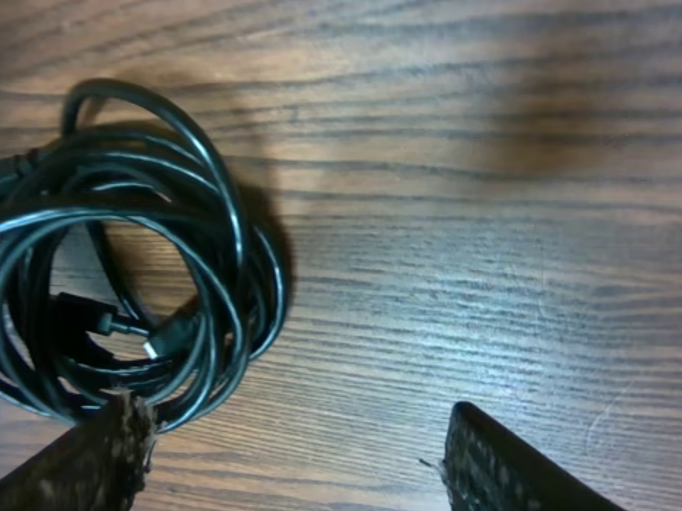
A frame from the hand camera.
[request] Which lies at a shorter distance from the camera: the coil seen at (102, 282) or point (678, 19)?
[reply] Point (678, 19)
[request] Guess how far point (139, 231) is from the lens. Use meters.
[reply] Roughly 0.168 meters
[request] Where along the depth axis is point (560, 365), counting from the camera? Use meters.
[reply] Roughly 0.146 meters
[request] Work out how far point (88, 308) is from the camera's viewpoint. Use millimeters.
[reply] Roughly 172 millimeters
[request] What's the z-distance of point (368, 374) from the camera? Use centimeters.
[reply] Roughly 16.7 centimeters
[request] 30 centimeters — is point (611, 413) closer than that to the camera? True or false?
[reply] True
